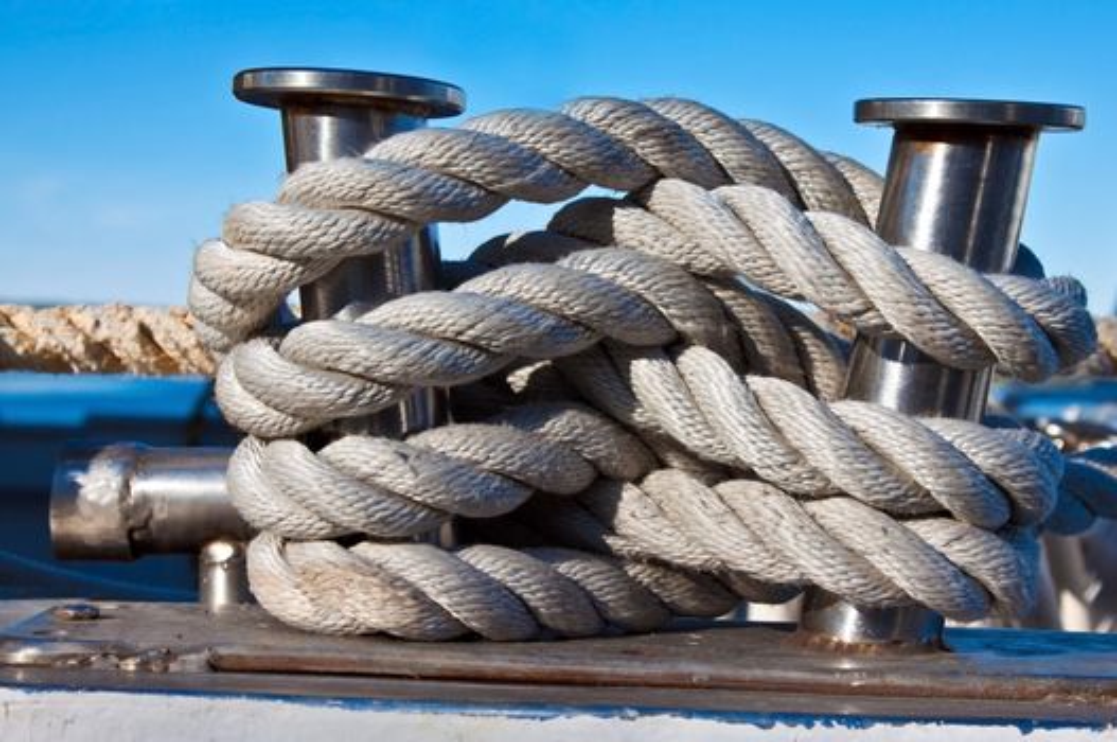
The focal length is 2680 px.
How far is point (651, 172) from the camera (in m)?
1.175
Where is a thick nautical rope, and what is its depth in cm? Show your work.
Location: (636, 342)
Opposite edges: (204, 336), (1082, 355)
Apparent size = sqrt((1082 - 204)**2 + (355 - 336)**2) = 878 px
True size ~ 36.9 cm
Distance = focal length * true size / apparent size = 2680 * 36.9 / 878 = 112.6 cm
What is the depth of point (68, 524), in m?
1.225
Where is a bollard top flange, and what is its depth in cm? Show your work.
Location: (348, 90)
Opposite edges: (234, 81), (465, 98)
Apparent size = sqrt((465 - 234)**2 + (98 - 81)**2) = 232 px
True size ~ 9.8 cm
Distance = focal length * true size / apparent size = 2680 * 9.8 / 232 = 113.2 cm
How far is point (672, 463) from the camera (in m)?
1.181
